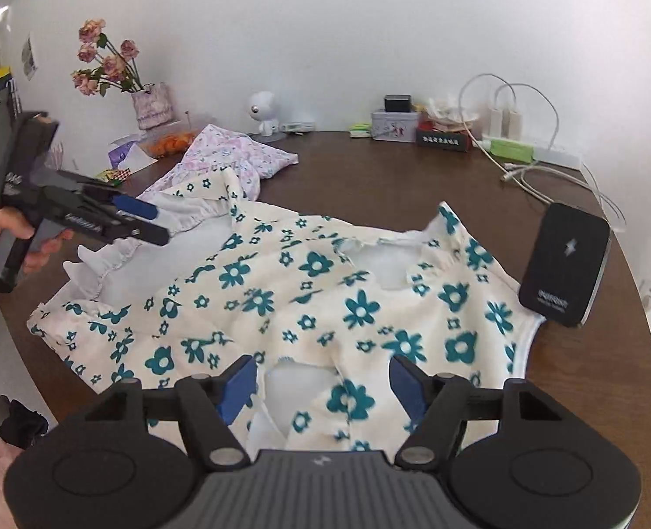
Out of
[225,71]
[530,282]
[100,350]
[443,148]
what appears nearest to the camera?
[530,282]

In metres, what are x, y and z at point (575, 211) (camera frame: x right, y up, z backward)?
(0.192, 0.044, -0.194)

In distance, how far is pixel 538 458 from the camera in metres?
0.045

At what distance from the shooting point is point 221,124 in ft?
3.054

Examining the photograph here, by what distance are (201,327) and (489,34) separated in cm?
71.2

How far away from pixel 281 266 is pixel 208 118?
820 mm

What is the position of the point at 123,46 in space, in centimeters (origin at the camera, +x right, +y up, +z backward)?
(-61.5, 68.2, -69.2)

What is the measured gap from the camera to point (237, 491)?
0.042m

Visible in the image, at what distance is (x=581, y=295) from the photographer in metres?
0.186

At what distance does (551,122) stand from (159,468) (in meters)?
0.759

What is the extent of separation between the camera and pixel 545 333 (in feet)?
0.725

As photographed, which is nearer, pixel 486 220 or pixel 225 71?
pixel 486 220

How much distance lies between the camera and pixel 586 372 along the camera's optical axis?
0.602 ft

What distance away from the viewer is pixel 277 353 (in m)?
0.235

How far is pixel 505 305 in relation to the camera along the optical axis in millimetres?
231

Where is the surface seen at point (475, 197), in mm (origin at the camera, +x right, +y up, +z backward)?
(209, 96, -416)

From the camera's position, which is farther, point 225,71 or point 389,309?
point 225,71

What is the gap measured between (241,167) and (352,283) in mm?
305

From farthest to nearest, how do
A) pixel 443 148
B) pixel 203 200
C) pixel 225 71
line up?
1. pixel 225 71
2. pixel 443 148
3. pixel 203 200

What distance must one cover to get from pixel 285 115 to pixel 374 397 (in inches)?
31.80

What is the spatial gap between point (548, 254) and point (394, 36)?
61.0 centimetres

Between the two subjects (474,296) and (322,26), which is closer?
(474,296)

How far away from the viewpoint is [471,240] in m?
0.283
